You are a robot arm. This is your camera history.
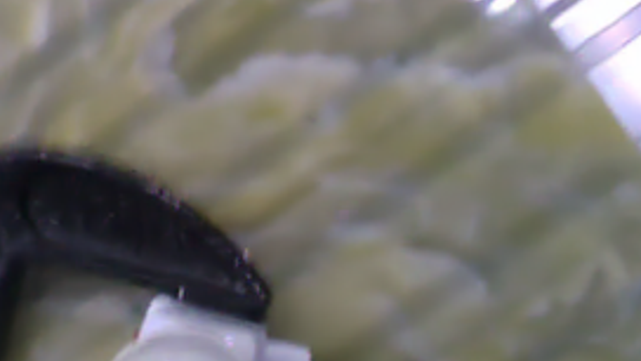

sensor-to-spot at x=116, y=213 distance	38.7 centimeters.
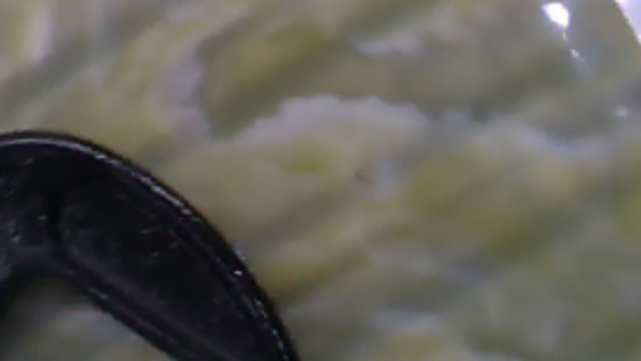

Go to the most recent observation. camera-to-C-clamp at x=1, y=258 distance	30.9 centimeters.
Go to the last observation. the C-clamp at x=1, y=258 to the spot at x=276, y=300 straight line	8.4 centimeters.
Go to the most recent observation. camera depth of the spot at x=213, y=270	30.8 centimeters.
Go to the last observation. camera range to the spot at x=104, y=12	32.5 centimeters.
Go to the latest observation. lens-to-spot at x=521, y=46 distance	32.8 centimeters.
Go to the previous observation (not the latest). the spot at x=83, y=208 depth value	38.6 centimeters.
